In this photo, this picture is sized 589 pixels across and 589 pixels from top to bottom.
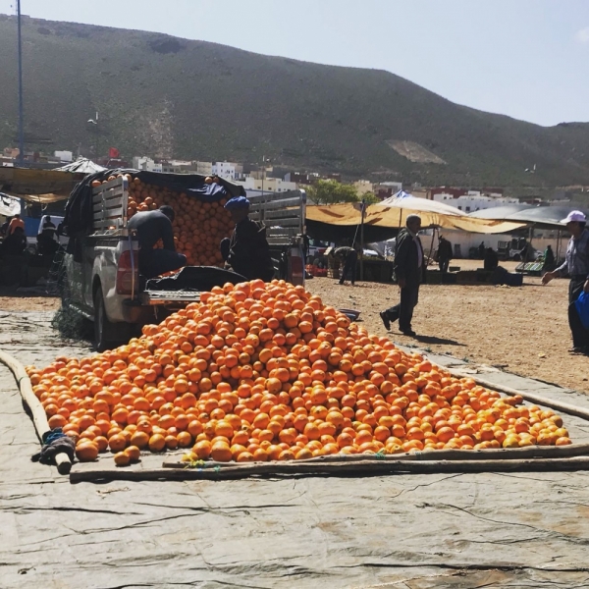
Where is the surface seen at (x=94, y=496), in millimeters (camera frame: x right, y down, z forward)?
(-1085, 1095, 4414)

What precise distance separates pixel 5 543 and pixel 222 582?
1076 millimetres

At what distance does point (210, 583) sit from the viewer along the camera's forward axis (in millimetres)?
3395

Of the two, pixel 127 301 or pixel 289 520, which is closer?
pixel 289 520

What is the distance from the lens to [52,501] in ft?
14.2

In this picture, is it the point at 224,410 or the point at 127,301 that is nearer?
the point at 224,410

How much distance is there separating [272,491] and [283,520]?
0.46 metres

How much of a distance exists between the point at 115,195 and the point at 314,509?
6.80m

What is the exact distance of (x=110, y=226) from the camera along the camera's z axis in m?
10.4

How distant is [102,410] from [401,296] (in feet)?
23.7

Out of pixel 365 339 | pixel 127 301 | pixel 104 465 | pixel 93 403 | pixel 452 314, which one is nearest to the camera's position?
pixel 104 465

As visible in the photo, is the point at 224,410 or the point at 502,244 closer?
the point at 224,410

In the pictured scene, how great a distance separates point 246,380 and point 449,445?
1676 mm

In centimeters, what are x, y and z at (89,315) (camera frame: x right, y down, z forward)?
(-267, 28, 1061)

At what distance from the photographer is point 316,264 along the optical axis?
33719 mm

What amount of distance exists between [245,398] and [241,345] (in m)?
0.60

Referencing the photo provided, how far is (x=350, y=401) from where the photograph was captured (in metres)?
6.04

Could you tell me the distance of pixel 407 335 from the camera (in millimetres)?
12641

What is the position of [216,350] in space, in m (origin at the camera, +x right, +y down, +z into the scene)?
(-0.63, 0.45, 6.55)

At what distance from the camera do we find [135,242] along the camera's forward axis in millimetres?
8875

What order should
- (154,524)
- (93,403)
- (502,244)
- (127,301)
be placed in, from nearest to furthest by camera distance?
(154,524) → (93,403) → (127,301) → (502,244)

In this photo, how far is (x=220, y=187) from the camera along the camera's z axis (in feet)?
38.9

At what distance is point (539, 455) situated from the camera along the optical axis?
5.45m
